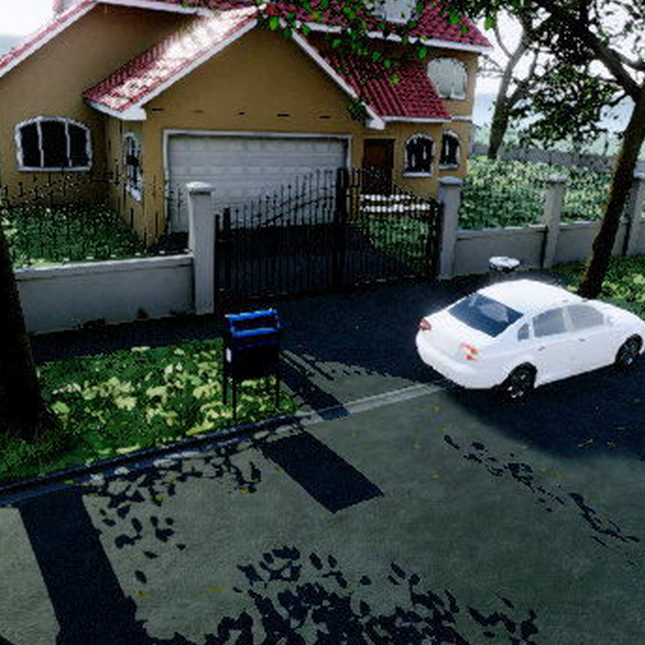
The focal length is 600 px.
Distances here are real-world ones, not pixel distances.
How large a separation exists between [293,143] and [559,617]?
1349 centimetres

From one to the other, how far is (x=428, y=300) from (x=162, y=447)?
6.98 m

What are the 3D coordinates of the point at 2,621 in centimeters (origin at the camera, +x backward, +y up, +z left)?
(-567, -247, 262)

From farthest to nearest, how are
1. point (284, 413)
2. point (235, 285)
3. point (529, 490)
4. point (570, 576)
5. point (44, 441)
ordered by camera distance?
point (235, 285) > point (284, 413) > point (44, 441) > point (529, 490) > point (570, 576)

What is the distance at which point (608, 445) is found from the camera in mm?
8095

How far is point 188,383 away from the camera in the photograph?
934 centimetres

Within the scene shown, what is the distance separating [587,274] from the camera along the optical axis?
44.2 feet

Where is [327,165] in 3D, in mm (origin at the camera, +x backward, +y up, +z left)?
(-16928, 4517, -207)

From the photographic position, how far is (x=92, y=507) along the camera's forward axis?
7018 millimetres

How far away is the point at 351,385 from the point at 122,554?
167 inches

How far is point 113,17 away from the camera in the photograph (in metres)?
18.5

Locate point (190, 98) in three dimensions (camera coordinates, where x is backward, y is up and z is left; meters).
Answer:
(-14.61, 5.47, 3.12)

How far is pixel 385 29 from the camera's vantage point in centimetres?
638

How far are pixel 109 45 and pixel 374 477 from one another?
1696 cm

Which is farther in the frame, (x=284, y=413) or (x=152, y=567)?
(x=284, y=413)

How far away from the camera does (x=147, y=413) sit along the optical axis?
28.7ft

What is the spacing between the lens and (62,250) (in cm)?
1534

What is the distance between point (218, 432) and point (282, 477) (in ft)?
4.22

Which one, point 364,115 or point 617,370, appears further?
point 364,115

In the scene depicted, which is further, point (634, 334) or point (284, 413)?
point (634, 334)

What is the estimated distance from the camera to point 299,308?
12.4 metres

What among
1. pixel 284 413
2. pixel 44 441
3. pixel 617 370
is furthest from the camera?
pixel 617 370

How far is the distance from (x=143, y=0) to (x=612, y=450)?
17.9 m
